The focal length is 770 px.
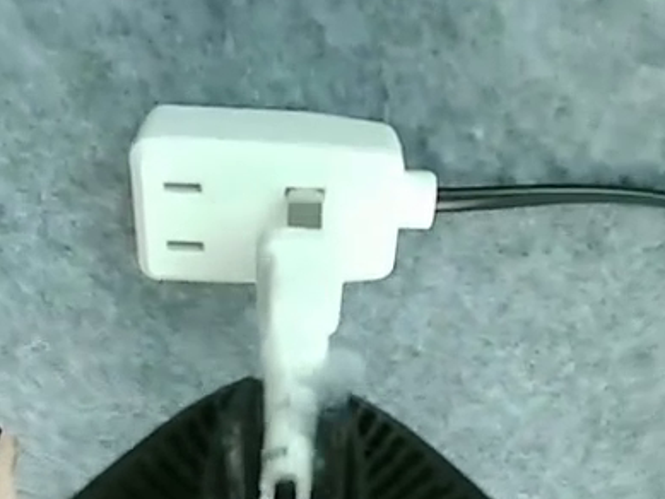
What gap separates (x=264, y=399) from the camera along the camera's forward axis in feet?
0.41

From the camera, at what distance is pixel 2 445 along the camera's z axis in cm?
19.3

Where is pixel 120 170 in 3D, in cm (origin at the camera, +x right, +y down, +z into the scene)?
(-4.3, -1.6, 15.6)

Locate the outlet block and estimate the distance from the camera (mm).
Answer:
(207, 199), 137 mm

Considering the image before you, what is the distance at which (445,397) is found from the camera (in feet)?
0.59

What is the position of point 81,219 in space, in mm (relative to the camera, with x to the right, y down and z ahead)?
(-52, -6, 161)

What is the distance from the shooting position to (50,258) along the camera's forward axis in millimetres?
165

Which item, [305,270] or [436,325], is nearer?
[305,270]

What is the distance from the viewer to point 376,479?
0.337 feet

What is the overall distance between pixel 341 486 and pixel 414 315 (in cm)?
6.3

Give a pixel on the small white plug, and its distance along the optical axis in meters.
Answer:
(293,296), 0.124 meters

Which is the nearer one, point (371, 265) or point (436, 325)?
point (371, 265)

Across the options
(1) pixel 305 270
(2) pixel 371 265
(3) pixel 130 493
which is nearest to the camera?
(3) pixel 130 493

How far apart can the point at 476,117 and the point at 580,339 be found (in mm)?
58

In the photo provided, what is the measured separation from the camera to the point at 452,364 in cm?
17.6

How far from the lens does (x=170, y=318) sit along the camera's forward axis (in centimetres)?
17.1

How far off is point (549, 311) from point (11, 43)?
12.2 centimetres

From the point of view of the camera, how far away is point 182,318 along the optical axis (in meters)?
0.17

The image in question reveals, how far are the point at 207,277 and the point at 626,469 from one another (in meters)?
0.12
